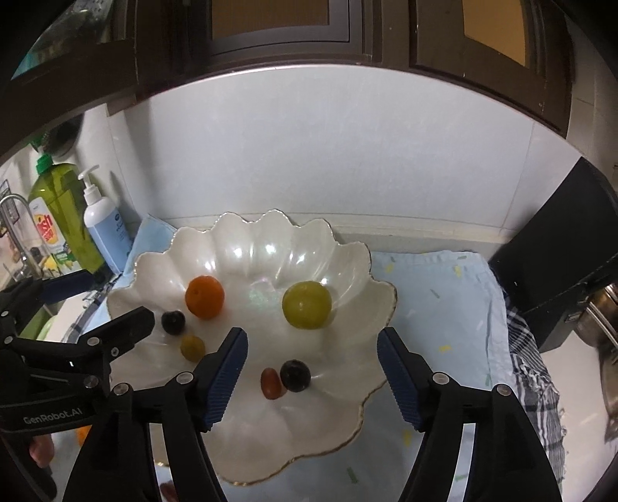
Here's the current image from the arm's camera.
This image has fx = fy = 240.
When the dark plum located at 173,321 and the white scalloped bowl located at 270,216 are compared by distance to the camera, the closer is the dark plum.
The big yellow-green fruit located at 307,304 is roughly 4.7 centimetres across.
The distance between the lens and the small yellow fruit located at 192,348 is 19.7 centimetres.
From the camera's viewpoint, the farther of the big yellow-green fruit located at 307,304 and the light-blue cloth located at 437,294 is the light-blue cloth.
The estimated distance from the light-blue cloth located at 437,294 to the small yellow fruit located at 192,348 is 27.5 centimetres.
